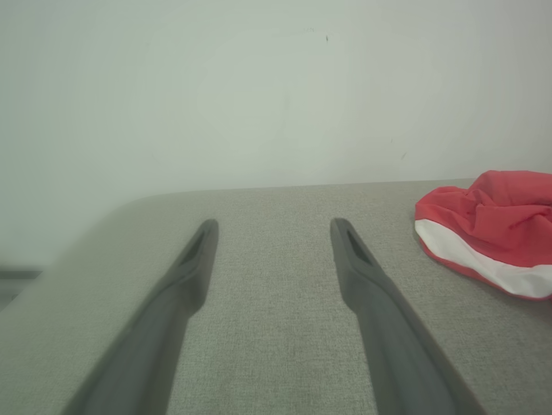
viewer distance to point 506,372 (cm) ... 20
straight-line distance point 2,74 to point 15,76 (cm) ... 3
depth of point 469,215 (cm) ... 31
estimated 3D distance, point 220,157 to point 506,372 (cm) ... 60
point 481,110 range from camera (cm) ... 62
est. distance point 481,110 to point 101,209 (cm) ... 94
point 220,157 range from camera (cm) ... 66
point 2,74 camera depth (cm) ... 59
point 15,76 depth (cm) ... 59
